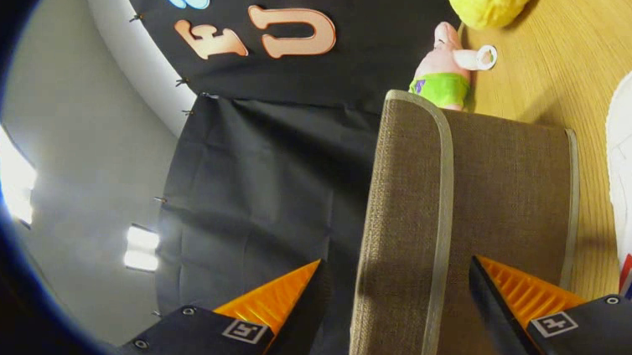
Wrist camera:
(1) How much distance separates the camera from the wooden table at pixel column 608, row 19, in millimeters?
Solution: 81 millimeters
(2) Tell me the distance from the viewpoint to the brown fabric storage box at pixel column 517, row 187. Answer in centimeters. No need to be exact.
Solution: 15 centimeters
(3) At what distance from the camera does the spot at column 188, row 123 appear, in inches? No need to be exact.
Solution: 56 inches
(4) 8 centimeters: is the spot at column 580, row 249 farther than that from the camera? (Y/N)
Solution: Y
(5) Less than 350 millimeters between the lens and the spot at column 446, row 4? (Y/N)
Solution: N
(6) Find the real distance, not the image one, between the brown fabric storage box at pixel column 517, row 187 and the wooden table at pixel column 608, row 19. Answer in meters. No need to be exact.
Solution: 0.19 meters
